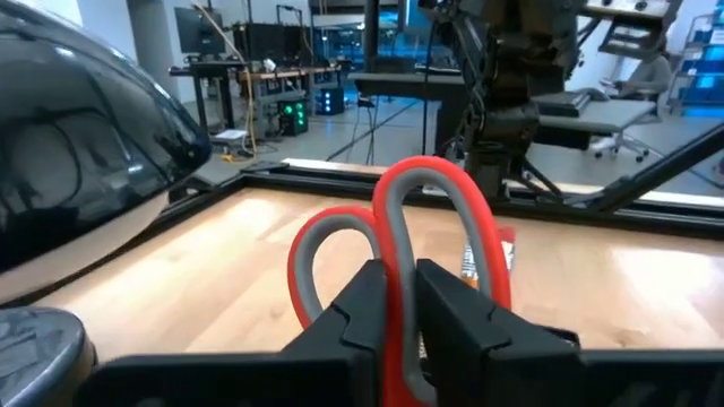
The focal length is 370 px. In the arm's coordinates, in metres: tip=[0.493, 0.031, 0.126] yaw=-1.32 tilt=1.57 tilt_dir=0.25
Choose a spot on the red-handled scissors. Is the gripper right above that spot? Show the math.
Red-handled scissors: at (403, 348)
Going straight down, the gripper lands at: (398, 271)
Gap right in the image ≈ 0.000 m
Gap up in the image ≈ -0.019 m
Image right, in the arm's axes = (cos(yaw), sin(yaw)) = (cos(-1.32), sin(-1.32)) = (0.248, -0.969)
Image up, in the arm's axes = (-sin(yaw), cos(yaw)) = (0.969, 0.248)
Move = gap right * image right + gap up * image up = 0.000 * (0.248, -0.969) + (-0.019) * (0.969, 0.248) = (-0.018, -0.005) m
Target = tip + move = (0.493, 0.031) + (-0.018, -0.005) = (0.475, 0.026) m
Distance to move = sqrt((-0.018)^2 + (-0.005)^2) = 0.019 m
Lined up (within 0.02 m)? 0.019 < 0.02, so yes
